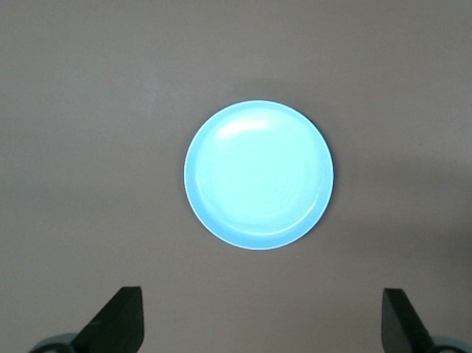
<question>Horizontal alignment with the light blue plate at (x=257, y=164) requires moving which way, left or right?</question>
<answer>Left</answer>
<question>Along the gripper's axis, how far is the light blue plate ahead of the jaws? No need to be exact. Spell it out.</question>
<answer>Thirty-five centimetres</answer>
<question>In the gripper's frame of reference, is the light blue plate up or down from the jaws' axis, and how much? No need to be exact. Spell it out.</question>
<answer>Two centimetres up</answer>
